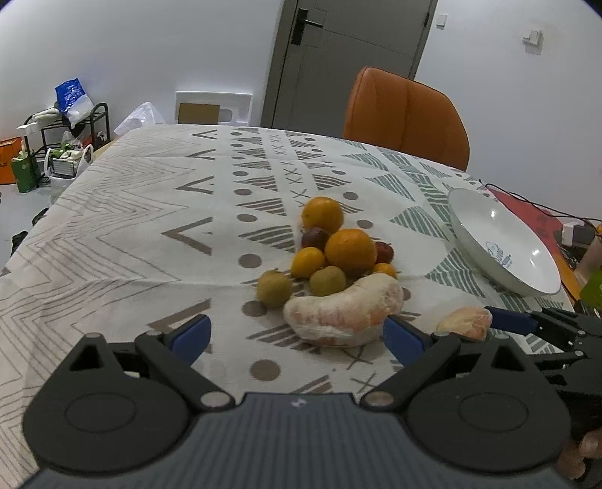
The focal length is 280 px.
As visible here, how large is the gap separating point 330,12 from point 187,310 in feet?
5.548

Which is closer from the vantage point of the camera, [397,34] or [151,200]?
[151,200]

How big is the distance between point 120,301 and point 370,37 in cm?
177.3

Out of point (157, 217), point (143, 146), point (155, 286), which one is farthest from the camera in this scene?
point (143, 146)

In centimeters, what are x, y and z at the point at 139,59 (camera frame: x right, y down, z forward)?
(-91.8, -110.5, 113.2)

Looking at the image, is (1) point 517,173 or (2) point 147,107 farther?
(2) point 147,107

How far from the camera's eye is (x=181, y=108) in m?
1.366

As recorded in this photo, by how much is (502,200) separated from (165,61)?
1.701 meters

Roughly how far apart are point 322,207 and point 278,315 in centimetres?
10.4

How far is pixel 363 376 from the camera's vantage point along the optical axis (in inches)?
6.58

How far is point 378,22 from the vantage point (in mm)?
1181

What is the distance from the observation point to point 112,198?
244 mm

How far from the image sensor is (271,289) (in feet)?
0.607

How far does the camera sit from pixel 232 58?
4.151ft

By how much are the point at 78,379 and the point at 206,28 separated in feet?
5.579

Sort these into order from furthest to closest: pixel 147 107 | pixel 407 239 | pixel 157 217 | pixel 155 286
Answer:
pixel 147 107
pixel 407 239
pixel 157 217
pixel 155 286

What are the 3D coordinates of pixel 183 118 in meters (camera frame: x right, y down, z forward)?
(-0.669, -0.774, 1.407)

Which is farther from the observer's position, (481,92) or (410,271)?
(481,92)

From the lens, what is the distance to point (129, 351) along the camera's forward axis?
80mm

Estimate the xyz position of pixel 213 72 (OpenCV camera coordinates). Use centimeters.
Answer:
(-47.9, -101.5, 130.2)

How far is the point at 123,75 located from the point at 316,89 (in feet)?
3.870

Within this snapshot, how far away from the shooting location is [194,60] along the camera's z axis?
122.8cm

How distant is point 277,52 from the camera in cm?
127.5
